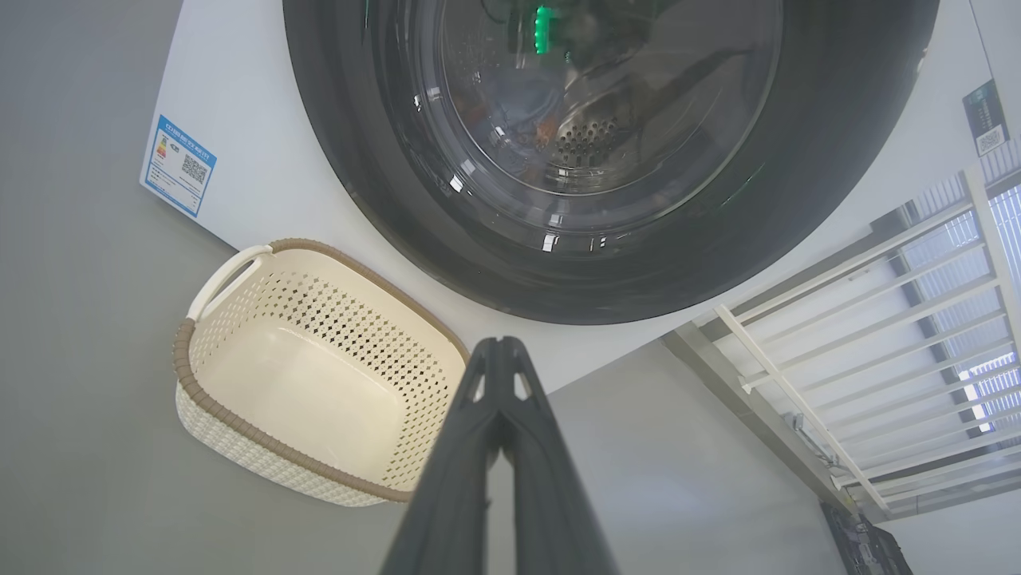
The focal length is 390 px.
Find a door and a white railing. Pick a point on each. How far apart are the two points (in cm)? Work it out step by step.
Door: at (838, 159), depth ≈ 30.1 cm
White railing: at (900, 319), depth ≈ 138.8 cm
Difference in the image plane ≈ 121.4 cm
Depth difference = 138.8 − 30.1 = 108.7 cm
Distance = √(difference in the image plane² + depth difference²) = √(121.4² + 108.7²) = 163.0 cm
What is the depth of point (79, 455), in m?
0.319
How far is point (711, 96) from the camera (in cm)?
33.0
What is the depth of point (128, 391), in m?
0.368
